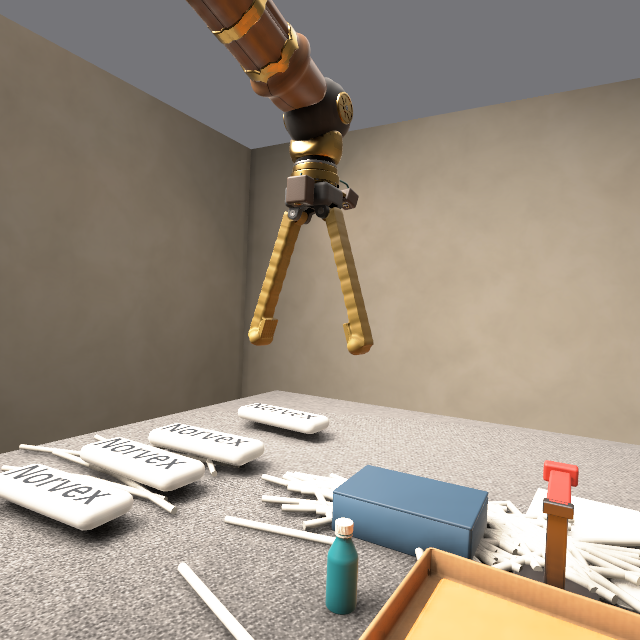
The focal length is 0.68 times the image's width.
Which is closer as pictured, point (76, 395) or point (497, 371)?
point (76, 395)

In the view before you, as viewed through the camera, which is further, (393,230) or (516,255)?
(393,230)

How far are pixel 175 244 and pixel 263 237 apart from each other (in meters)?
0.68

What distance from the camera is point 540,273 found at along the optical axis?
7.265 ft

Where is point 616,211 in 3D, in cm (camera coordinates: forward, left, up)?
(205.8, -138.0, 50.5)

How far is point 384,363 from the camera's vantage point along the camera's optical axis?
262.3cm

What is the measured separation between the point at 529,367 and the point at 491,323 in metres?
0.29

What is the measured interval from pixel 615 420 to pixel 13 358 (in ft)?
8.81

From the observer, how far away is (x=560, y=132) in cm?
217.3

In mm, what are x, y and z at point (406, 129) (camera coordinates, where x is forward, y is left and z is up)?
(2562, -501, 1104)

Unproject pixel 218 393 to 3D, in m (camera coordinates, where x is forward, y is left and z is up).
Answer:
(2.951, 0.677, -0.491)

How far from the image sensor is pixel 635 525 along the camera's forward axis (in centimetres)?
99.4

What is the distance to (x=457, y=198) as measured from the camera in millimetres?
2417

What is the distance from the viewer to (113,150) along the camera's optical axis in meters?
2.21

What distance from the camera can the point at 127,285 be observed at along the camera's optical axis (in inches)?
91.01

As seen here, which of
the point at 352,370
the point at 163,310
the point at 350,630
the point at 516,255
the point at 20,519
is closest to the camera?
the point at 350,630

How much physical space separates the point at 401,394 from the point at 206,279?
1399 mm

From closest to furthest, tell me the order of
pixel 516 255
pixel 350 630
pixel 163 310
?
pixel 350 630
pixel 516 255
pixel 163 310

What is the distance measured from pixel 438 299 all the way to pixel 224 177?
1591 millimetres

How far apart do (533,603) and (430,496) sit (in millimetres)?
253

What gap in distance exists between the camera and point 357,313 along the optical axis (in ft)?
1.88

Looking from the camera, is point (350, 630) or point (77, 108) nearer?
point (350, 630)

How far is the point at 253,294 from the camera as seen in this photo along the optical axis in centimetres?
311.0
